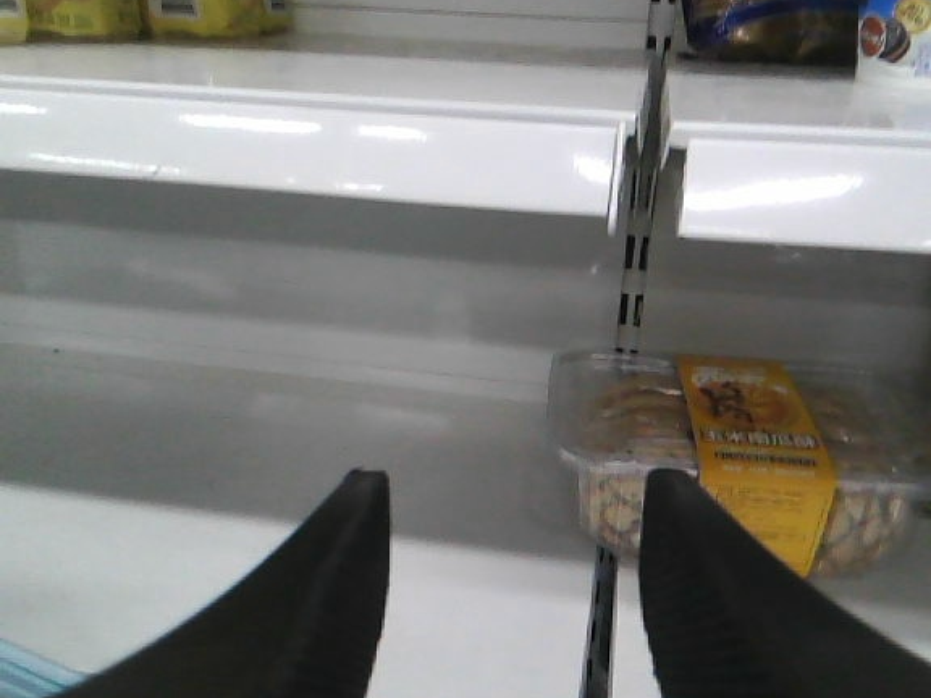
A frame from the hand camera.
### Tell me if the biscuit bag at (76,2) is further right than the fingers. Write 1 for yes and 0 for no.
0

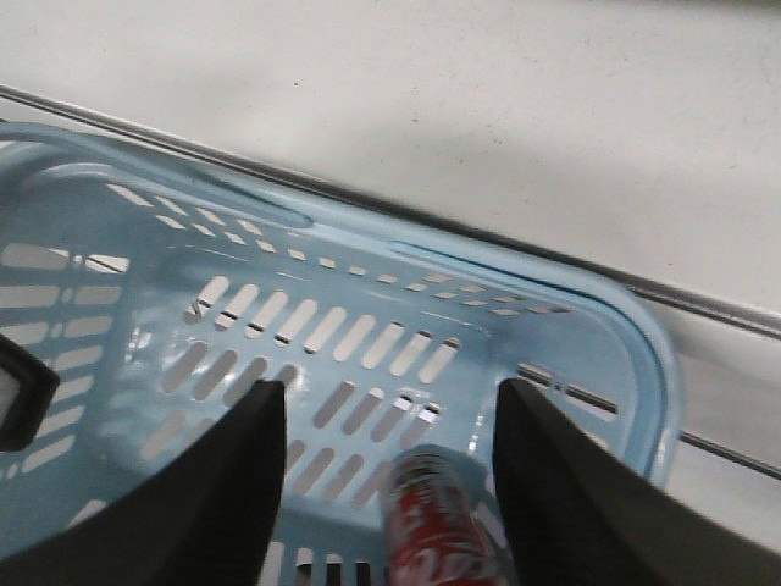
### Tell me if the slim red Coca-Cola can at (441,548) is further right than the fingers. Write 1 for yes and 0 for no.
1

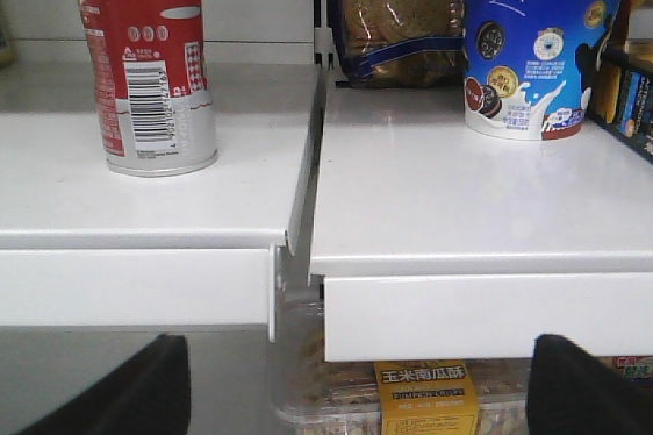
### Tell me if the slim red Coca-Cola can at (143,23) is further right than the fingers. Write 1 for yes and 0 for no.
0

